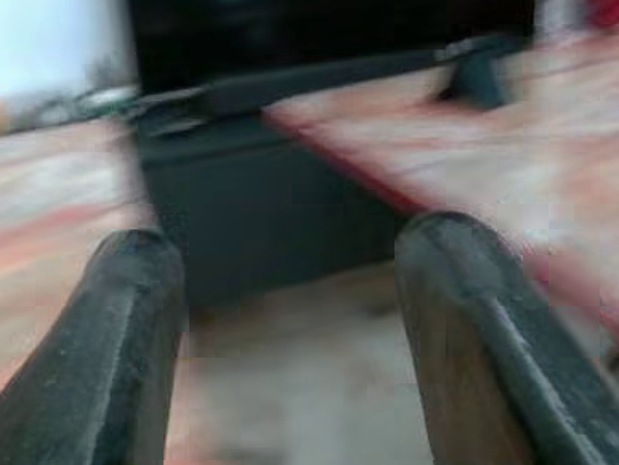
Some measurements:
how far away is point (135, 310) from the camera in this shot
In mm, please.

74

Find the depth of point (430, 101). In mm, please.

815

Distance from camera: which is greater, point (489, 198) or point (2, 286)?

point (489, 198)

Depth reading at point (164, 382) in mm?

80

What's the as-the-crow-flies distance from point (489, 198) to point (613, 316) in mm?

158

Camera-to-point (613, 316) range in mm?

376

Estimate the camera's range to point (53, 260). In mm, please.

470

